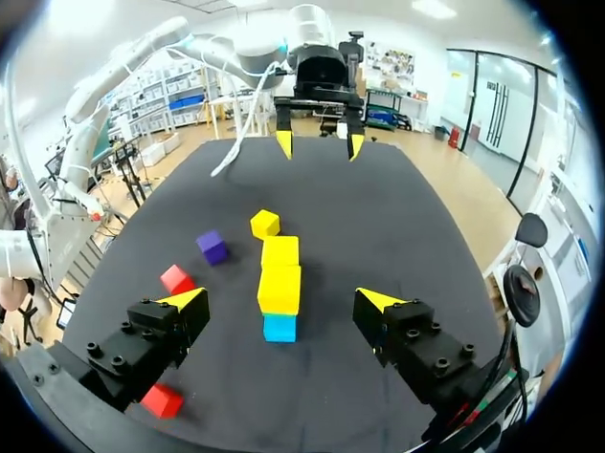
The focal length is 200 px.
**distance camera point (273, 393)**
0.145 metres

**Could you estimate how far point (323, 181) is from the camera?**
0.414 metres

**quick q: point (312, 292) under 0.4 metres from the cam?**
Yep

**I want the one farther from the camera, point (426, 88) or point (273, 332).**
Point (426, 88)

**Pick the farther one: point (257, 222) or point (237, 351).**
Point (257, 222)

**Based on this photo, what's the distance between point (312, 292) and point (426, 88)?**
5.126 metres

